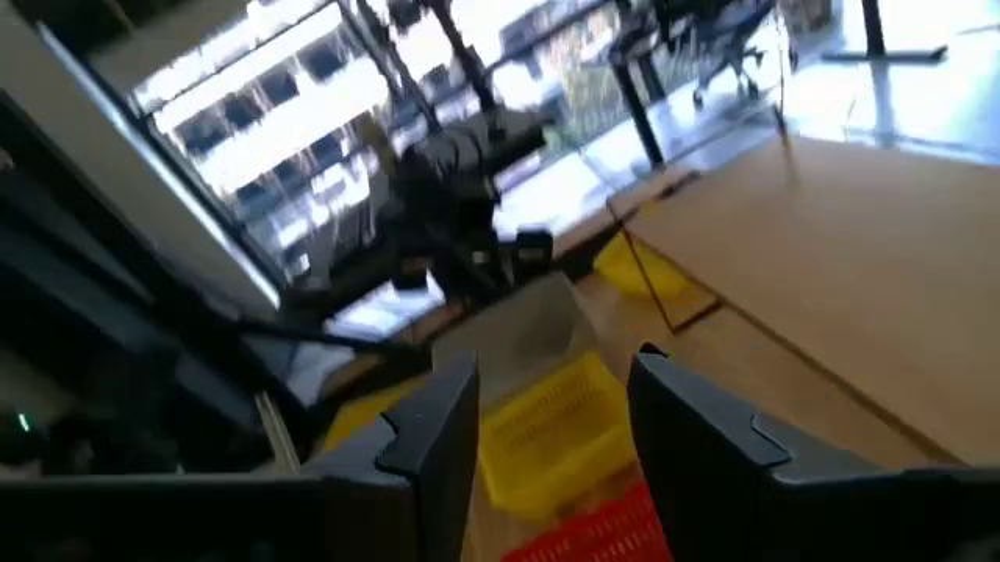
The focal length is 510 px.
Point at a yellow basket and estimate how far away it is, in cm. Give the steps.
Location: (557, 434)
Opposite edges: (523, 392), (588, 490)
Size in pixels = √((588 − 523)² + (490 − 392)²) = 118 px
Real size ≈ 12.1 cm
Depth = focal length × real size / size in pixels = 510 × 12.1 / 118 = 52.3 cm
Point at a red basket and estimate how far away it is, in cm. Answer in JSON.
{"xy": [613, 536], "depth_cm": 39.3}
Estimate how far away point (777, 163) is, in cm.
49.1
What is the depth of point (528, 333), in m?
0.657
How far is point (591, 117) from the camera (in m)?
3.132
